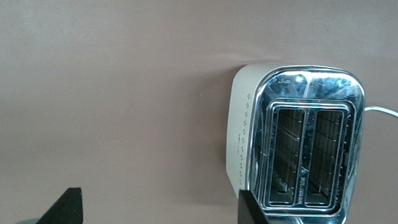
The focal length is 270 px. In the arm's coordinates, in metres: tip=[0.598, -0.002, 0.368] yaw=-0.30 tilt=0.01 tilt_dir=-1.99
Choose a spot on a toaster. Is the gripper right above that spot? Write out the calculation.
Toaster: at (302, 146)
Spot straight below the gripper: (173, 104)
Gap right in the image ≈ 0.178 m
Gap up in the image ≈ -0.032 m
Image right, in the arm's axes = (cos(yaw), sin(yaw)) = (cos(-0.30), sin(-0.30)) = (0.955, -0.296)
Image up, in the arm's axes = (-sin(yaw), cos(yaw)) = (0.296, 0.955)
Move = gap right × image right + gap up × image up = 0.178 × (0.955, -0.296) + (-0.032) × (0.296, 0.955) = (0.161, -0.083) m
Target = tip + move = (0.598, -0.002) + (0.161, -0.083) = (0.759, -0.085) m
Length of the move = √(0.161² + (-0.083)²) = 0.181 m
Lined up (within 0.02 m)? 0.181 ≥ 0.02, so no
